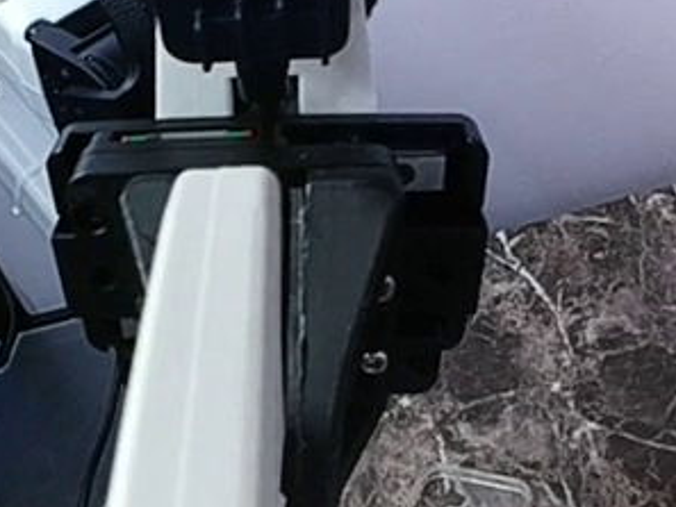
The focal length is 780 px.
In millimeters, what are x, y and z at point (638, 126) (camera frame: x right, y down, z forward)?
(271, -112, 663)

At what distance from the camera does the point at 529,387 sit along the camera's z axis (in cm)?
51.3

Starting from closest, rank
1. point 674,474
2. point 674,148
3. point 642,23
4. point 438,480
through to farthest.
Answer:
point 674,474 → point 438,480 → point 642,23 → point 674,148

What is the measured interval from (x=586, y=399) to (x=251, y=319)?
0.452 metres

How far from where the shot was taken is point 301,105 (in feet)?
0.589

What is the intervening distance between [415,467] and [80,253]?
0.364 metres

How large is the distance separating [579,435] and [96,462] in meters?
0.349

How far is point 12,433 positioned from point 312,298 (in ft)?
1.880

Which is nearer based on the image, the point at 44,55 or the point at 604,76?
the point at 44,55

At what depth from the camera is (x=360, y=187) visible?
0.152 metres

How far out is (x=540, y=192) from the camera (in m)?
0.695

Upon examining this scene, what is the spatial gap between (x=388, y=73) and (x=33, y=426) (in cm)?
42.1

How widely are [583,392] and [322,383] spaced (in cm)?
40.9

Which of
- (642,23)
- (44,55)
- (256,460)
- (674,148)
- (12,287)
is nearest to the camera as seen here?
(256,460)

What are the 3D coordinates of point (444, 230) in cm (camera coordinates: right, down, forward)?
(2.6, -0.5, 18.8)

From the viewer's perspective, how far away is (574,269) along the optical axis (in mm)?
593

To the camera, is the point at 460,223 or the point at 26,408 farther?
the point at 26,408

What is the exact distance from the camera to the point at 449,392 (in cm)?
53.3

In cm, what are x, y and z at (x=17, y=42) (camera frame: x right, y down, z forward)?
(-13.3, -9.0, 30.0)

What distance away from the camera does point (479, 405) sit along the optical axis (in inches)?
20.27

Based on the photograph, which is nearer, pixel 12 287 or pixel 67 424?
pixel 67 424

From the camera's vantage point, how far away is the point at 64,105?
0.285 meters

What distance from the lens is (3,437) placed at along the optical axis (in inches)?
24.26
